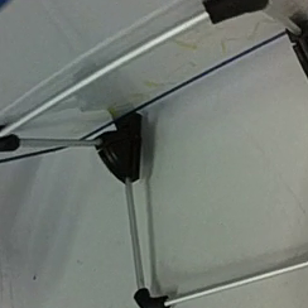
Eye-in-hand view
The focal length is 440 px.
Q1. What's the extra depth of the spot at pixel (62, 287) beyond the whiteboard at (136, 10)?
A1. 203 mm.

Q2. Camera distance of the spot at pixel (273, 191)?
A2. 256 mm.

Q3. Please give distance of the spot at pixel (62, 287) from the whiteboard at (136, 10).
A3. 269 mm.

